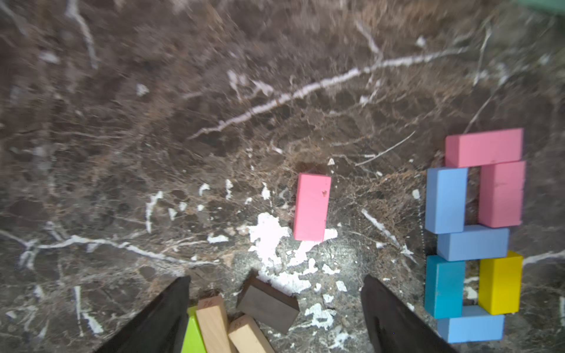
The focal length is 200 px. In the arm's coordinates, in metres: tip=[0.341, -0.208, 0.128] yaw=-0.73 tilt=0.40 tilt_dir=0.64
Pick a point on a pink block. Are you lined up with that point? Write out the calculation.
Pink block: pixel (312, 195)
Going straight down, the gripper lands at: (267, 219)
Offset right in the image ≈ 0.042 m
Offset up in the image ≈ 0.025 m
Image right, in the arm's axes = (cos(yaw), sin(yaw)) = (cos(-0.73), sin(-0.73)) = (0.745, -0.667)
Image up, in the arm's axes = (-sin(yaw), cos(yaw)) = (0.667, 0.745)
Move = offset right × image right + offset up × image up = 0.042 × (0.745, -0.667) + 0.025 × (0.667, 0.745) = (0.048, -0.009) m
Goal = tip + move = (0.341, -0.208) + (0.048, -0.009) = (0.389, -0.217) m
Distance to move = √(0.048² + (-0.009)²) = 0.049 m
Lined up (within 0.02 m)? 0.049 ≥ 0.02, so no
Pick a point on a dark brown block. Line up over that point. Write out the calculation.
Dark brown block: pixel (273, 308)
Going straight down, the gripper lands at: (267, 219)
Offset right in the image ≈ 0.006 m
Offset up in the image ≈ -0.083 m
Image right, in the arm's axes = (cos(yaw), sin(yaw)) = (cos(-0.73), sin(-0.73)) = (0.745, -0.667)
Image up, in the arm's axes = (-sin(yaw), cos(yaw)) = (0.667, 0.745)
Move = offset right × image right + offset up × image up = 0.006 × (0.745, -0.667) + (-0.083) × (0.667, 0.745) = (-0.051, -0.066) m
Goal = tip + move = (0.341, -0.208) + (-0.051, -0.066) = (0.290, -0.274) m
Distance to move = √((-0.051)² + (-0.066)²) = 0.083 m
Already lined up (within 0.02 m)? 0.083 ≥ 0.02, so no
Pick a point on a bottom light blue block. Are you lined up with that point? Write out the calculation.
Bottom light blue block: pixel (477, 326)
Going straight down, the gripper lands at: (267, 219)
Offset right in the image ≈ 0.225 m
Offset up in the image ≈ -0.110 m
Image right, in the arm's axes = (cos(yaw), sin(yaw)) = (cos(-0.73), sin(-0.73)) = (0.745, -0.667)
Image up, in the arm's axes = (-sin(yaw), cos(yaw)) = (0.667, 0.745)
Move = offset right × image right + offset up × image up = 0.225 × (0.745, -0.667) + (-0.110) × (0.667, 0.745) = (0.094, -0.232) m
Goal = tip + move = (0.341, -0.208) + (0.094, -0.232) = (0.435, -0.440) m
Distance to move = √(0.094² + (-0.232)²) = 0.250 m
Lined up (within 0.02 m)? 0.250 ≥ 0.02, so no
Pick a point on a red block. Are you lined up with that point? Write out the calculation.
Red block: pixel (501, 188)
Going straight down, the gripper lands at: (267, 219)
Offset right in the image ≈ 0.226 m
Offset up in the image ≈ 0.031 m
Image right, in the arm's axes = (cos(yaw), sin(yaw)) = (cos(-0.73), sin(-0.73)) = (0.745, -0.667)
Image up, in the arm's axes = (-sin(yaw), cos(yaw)) = (0.667, 0.745)
Move = offset right × image right + offset up × image up = 0.226 × (0.745, -0.667) + 0.031 × (0.667, 0.745) = (0.189, -0.128) m
Goal = tip + move = (0.341, -0.208) + (0.189, -0.128) = (0.530, -0.336) m
Distance to move = √(0.189² + (-0.128)²) = 0.228 m
Lined up (within 0.02 m)? 0.228 ≥ 0.02, so no
